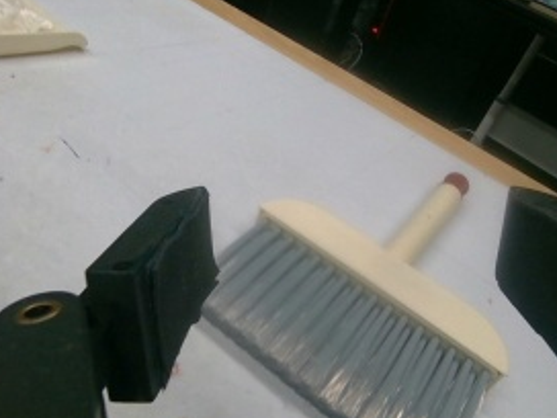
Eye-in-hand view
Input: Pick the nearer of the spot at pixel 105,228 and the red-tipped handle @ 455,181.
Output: The spot at pixel 105,228.
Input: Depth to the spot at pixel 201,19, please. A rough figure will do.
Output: About 530 mm.
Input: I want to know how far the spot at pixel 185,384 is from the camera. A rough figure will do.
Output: About 198 mm.
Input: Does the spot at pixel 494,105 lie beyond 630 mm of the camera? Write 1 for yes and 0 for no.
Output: 1
